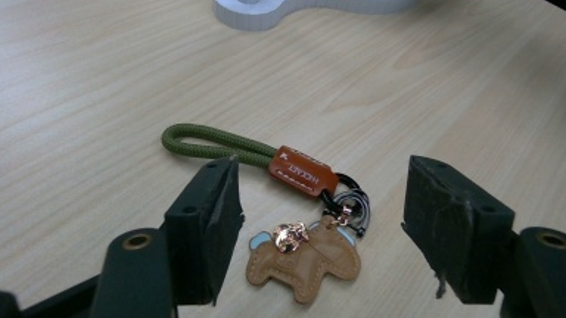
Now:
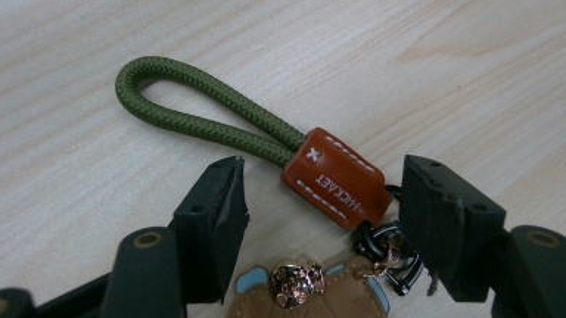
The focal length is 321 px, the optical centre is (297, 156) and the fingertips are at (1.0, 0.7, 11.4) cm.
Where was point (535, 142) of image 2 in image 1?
[419, 142]
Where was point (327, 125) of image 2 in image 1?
[290, 149]
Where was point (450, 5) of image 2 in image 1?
[346, 83]
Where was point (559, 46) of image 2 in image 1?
[414, 95]
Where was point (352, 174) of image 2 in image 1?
[310, 164]
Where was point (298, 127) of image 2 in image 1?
[273, 146]
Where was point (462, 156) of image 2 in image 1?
[376, 156]
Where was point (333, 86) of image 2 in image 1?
[289, 128]
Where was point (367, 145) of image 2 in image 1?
[317, 156]
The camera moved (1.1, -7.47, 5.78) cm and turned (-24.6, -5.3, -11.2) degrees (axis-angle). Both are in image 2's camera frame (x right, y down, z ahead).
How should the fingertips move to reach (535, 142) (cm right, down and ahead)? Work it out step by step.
Match in image 1: (419, 142)
Lens distortion: small
Without the rotation = (419, 142) rotated by (24.6, 5.3, 11.2) degrees = (485, 21)
Shift in y = 21 - 142 = -121 px
Pixels from centre = 21 - 156 = -135 px
Depth = (focal length * move down - pixels from centre * move ahead) / shift = (321 * (-7.47) - (-135) * 5.78) / (-121) = (-2397.87 - (-780.3)) / (-121) = -1617.57 / (-121) = 13.4 cm
Right of the camera ≈ 10.1 cm
Down from the camera ≈ -0.6 cm
From the fingertips = (right, down, depth) - fingertips = (10.1, -0.6, 13.4) - (1.0, 0.7, 11.4) = (9.1, -1.3, 2.0) cm
Would the fingertips close on that exact spot? no
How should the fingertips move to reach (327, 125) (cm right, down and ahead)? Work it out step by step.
Match in image 1: (290, 149)
Lens distortion: small
Without the rotation = (290, 149) rotated by (24.6, 5.3, 11.2) degrees = (337, 3)
Shift in y = 3 - 125 = -122 px
Pixels from centre = 3 - 156 = -153 px
Depth = (focal length * move down - pixels from centre * move ahead) / shift = (321 * (-7.47) - (-153) * 5.78) / (-122) = (-2397.87 - (-884.34)) / (-122) = -1513.53 / (-122) = 12.4 cm
Right of the camera = (x - centre x) * depth / focal length = (327 - 297) * 12.4 / 321 = 1.2 cm
Down from the camera = (y - centre y) * depth / focal length = (125 - 156) * 12.4 / 321 = -1.2 cm
From the fingertips = (right, down, depth) - fingertips = (1.2, -1.2, 12.4) - (1.0, 0.7, 11.4) = (0.2, -1.9, 1.0) cm
Would the fingertips close on that exact spot? no
